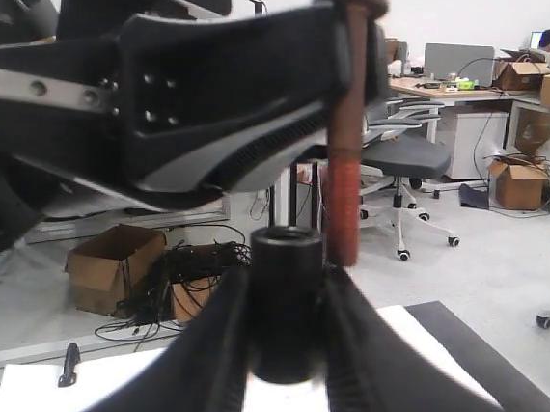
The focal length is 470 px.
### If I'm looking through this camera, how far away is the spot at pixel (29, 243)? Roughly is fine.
279 centimetres

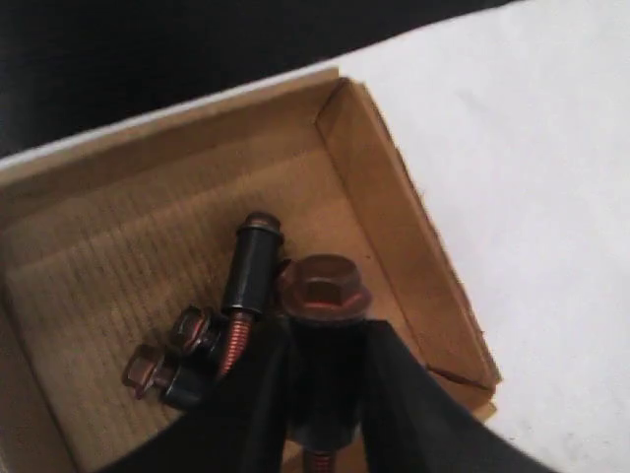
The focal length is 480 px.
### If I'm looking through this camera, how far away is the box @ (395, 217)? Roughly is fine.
22 centimetres

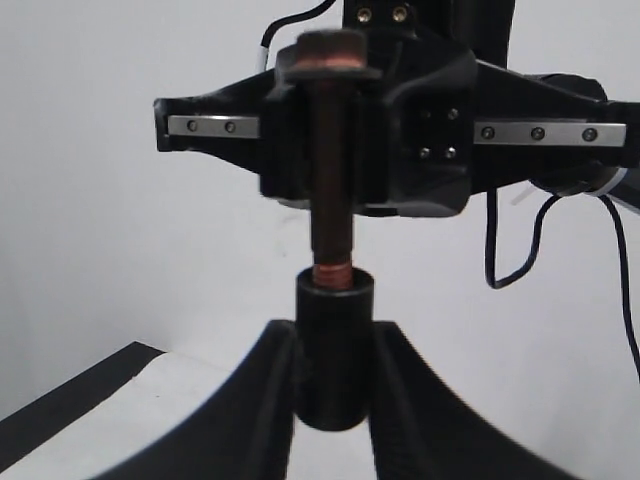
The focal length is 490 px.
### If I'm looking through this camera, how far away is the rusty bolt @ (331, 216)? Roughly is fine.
10 centimetres

